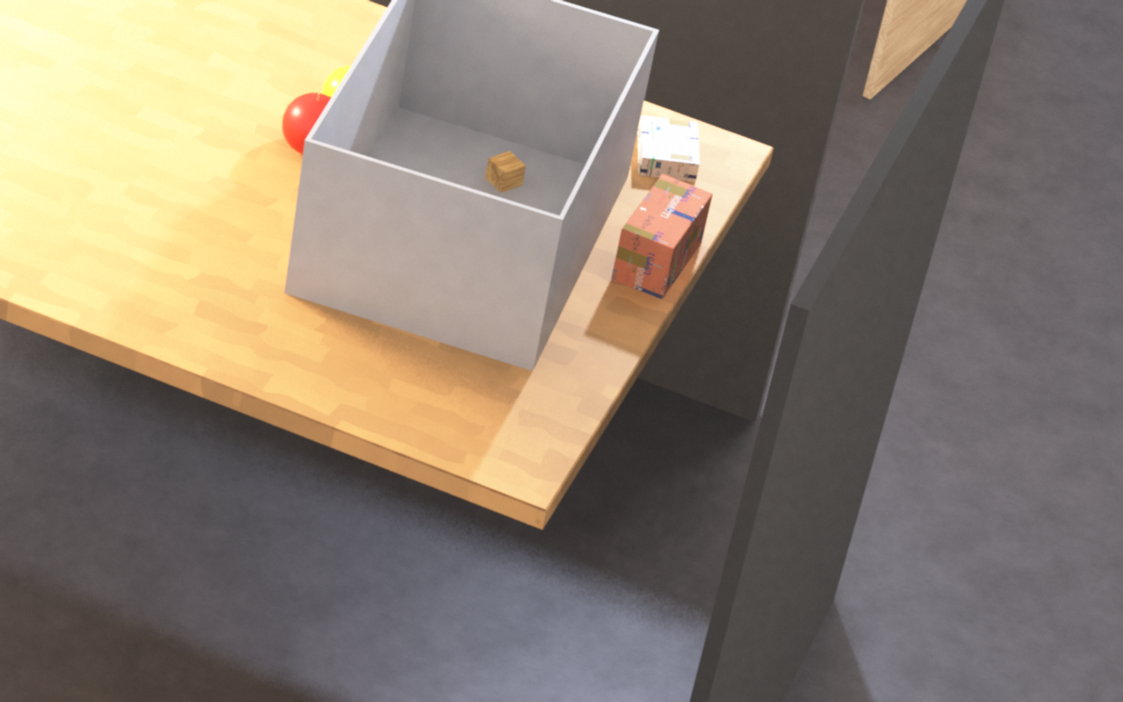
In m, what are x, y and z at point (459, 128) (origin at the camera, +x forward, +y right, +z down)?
(4.346, -0.125, -0.271)

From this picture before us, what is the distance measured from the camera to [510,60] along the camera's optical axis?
427.1 cm

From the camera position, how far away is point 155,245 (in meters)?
4.09

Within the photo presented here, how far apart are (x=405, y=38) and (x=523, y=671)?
88.1cm

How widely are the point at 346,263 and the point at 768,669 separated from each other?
2.584ft

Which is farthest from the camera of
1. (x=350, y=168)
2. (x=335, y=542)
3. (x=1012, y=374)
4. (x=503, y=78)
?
(x=1012, y=374)

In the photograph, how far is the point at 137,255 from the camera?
4.07m

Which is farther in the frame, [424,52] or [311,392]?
[424,52]

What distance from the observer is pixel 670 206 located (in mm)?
4170

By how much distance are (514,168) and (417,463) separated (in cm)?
51.0

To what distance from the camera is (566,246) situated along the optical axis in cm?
397.8

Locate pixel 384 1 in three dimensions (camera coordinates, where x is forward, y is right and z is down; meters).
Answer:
(4.902, -0.243, -0.481)

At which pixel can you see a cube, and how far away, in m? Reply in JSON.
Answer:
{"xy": [504, 171], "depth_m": 4.241}

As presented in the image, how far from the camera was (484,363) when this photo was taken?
4.02 m

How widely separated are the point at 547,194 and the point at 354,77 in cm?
33.6

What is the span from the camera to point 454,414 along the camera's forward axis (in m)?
3.95

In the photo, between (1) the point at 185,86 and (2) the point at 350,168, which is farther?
(1) the point at 185,86

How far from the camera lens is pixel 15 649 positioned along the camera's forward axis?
4523mm
